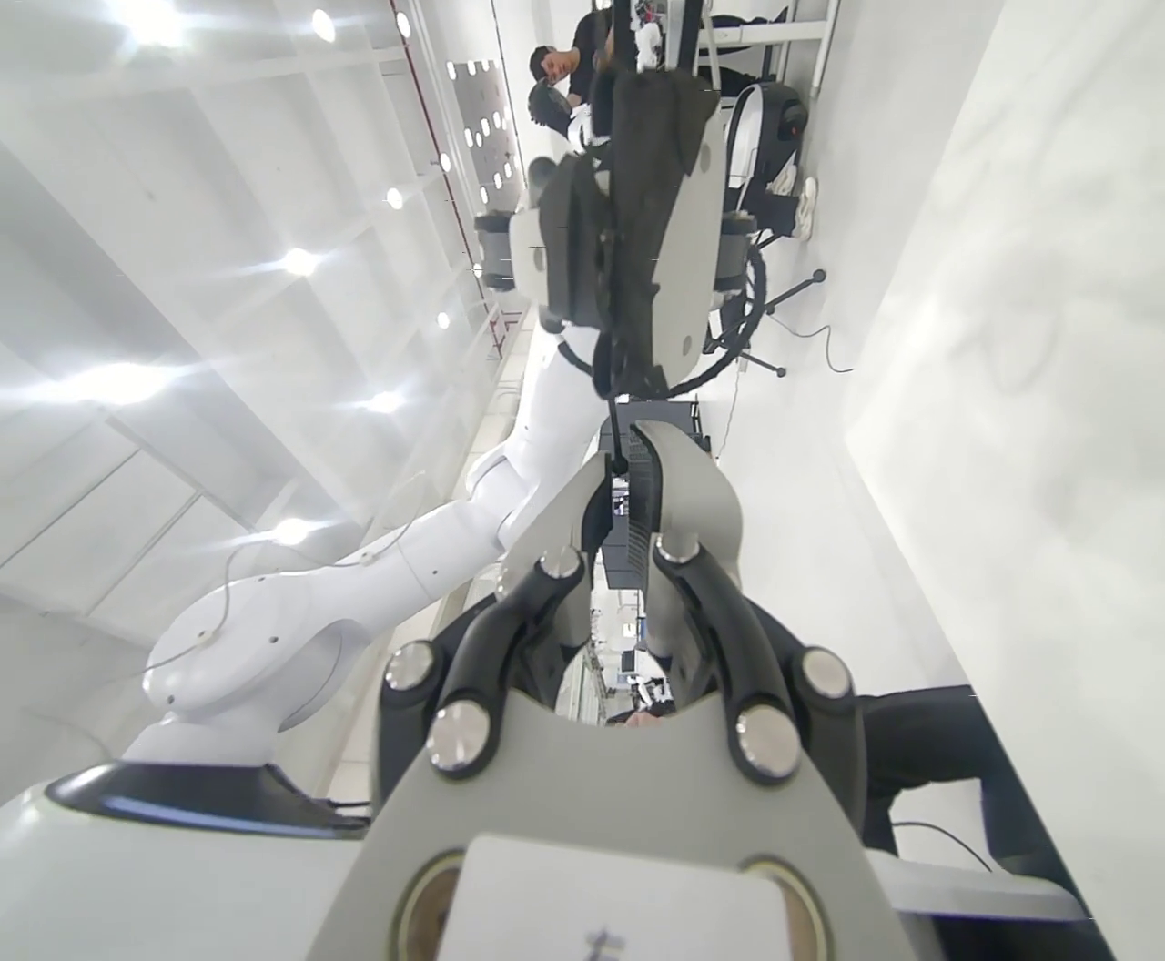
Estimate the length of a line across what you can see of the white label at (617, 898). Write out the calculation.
Physical span ≈ 3.6 cm
Endpoints: (455, 898), (782, 898)
Apparent span = 782 - 455 = 327 px
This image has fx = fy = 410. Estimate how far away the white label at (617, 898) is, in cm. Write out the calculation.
Distance from the camera = focal length · physical span / apparent span = 410 · 3.6 / 327 = 4.5 cm
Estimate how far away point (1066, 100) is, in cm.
18.2
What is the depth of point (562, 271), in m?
0.081
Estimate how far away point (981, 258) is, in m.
0.230
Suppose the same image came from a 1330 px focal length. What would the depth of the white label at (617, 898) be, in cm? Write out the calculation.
Distance from the camera = focal length · physical span / apparent span = 1330 · 3.6 / 327 = 14.6 cm
